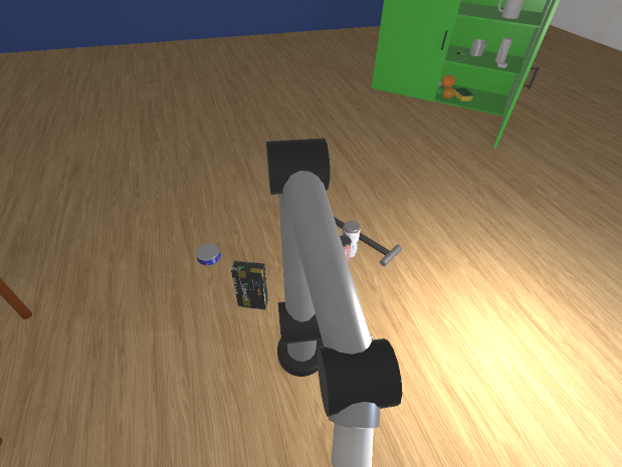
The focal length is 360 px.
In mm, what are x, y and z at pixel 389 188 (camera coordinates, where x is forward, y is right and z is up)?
(1669, 360, 208)

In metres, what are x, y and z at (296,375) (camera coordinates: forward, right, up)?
(1.022, -0.039, -0.396)

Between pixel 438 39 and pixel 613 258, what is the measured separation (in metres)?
1.475

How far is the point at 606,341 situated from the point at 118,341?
1497mm

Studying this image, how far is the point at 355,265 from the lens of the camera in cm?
133.0

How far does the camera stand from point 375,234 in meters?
1.449

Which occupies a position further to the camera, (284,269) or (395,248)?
(395,248)

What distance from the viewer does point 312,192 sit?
680mm

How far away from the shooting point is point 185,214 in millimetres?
1506

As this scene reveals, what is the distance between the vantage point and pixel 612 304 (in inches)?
48.56

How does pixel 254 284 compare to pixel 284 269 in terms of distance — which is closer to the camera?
pixel 284 269

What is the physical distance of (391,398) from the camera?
1.861 feet

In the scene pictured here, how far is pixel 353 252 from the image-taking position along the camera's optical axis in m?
1.333

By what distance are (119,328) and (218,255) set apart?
1.262 ft

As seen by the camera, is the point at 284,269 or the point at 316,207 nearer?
the point at 316,207

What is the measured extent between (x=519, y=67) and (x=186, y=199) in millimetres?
2008

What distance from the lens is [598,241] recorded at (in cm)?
145.2

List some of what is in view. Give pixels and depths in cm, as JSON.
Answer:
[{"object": "box", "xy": [250, 284], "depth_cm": 109.9}, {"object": "hammer", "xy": [376, 246], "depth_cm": 137.1}, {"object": "can", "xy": [208, 254], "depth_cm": 130.4}, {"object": "jar", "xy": [353, 234], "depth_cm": 126.8}]
